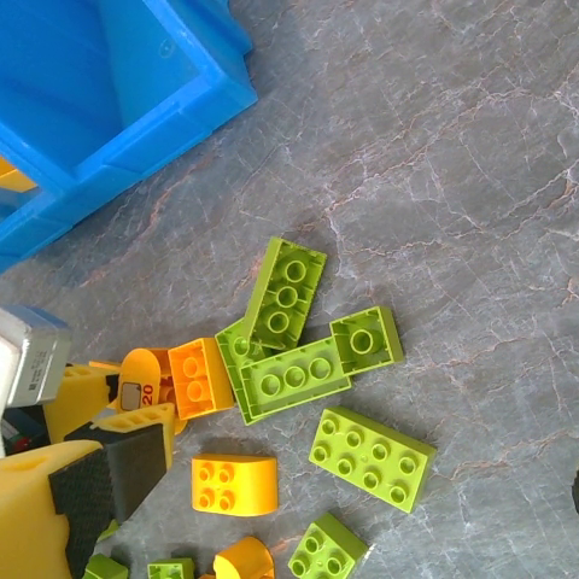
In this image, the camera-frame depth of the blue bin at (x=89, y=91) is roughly 38 cm.
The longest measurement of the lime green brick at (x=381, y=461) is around 6 cm.
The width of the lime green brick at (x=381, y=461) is 3 cm.
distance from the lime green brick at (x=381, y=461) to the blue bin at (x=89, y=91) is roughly 36 cm
